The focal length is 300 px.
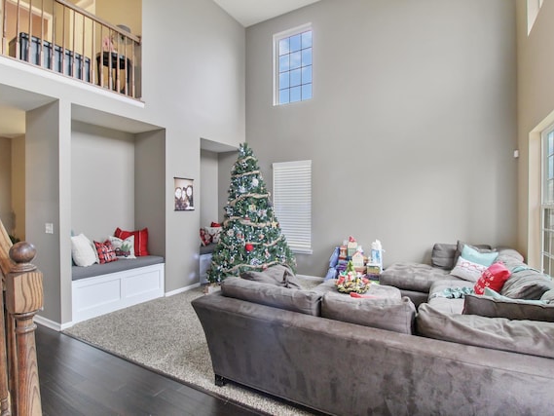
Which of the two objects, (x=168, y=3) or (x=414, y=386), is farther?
(x=168, y=3)

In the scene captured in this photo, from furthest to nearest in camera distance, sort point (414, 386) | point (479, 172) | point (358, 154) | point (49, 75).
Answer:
point (358, 154), point (479, 172), point (49, 75), point (414, 386)

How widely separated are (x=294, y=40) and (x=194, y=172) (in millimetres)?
3378

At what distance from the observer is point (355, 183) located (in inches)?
210

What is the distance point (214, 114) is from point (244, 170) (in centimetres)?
149

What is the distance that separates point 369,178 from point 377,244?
115cm

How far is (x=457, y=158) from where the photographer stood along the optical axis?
4567 mm

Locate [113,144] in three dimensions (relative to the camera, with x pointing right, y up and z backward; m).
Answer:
(-2.62, 1.01, -4.90)

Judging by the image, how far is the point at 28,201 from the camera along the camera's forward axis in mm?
3937

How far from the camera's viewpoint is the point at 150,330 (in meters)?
3.49

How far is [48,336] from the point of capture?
3368mm

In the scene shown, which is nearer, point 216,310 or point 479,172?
point 216,310

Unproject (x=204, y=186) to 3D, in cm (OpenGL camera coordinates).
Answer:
(-152, 45, -644)

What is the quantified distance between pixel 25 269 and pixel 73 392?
6.26 feet

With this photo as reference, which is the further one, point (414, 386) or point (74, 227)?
point (74, 227)

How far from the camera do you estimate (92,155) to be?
4.67 m

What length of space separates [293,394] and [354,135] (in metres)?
4.34

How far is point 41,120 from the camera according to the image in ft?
12.4

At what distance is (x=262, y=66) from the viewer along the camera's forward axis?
6304mm

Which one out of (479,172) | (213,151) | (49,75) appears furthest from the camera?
(213,151)

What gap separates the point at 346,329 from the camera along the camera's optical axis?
71.8 inches

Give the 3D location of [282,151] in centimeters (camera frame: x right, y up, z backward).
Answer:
(12, 113, -605)

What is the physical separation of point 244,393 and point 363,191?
12.6 ft
